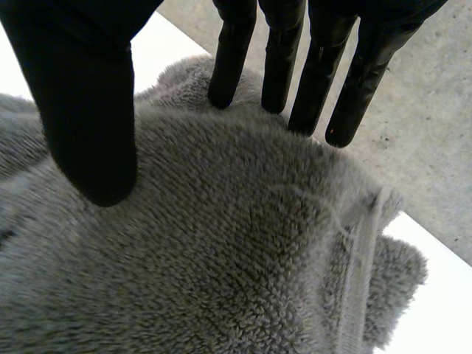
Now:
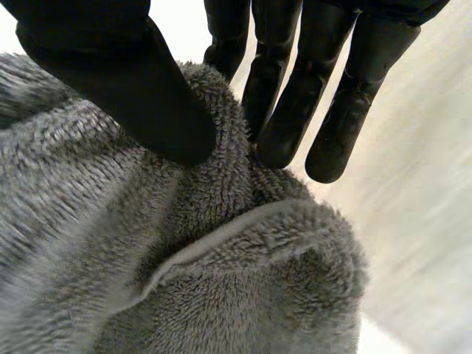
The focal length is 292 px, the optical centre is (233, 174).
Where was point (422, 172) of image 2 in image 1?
out of view
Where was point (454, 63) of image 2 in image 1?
out of view
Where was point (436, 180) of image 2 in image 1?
out of view
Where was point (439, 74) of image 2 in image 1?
out of view
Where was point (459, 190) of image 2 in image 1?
out of view
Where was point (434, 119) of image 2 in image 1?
out of view
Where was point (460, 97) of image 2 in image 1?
out of view
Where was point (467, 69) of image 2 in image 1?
out of view
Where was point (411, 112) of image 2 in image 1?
out of view
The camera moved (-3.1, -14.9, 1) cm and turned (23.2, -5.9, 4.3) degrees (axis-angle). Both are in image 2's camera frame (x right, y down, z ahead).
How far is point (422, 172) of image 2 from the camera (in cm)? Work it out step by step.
Same point in image 1: out of view, so can't triangulate
Depth ≈ 50.5 cm
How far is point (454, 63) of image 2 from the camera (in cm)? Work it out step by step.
Same point in image 1: out of view, so can't triangulate
Depth ≈ 49.5 cm
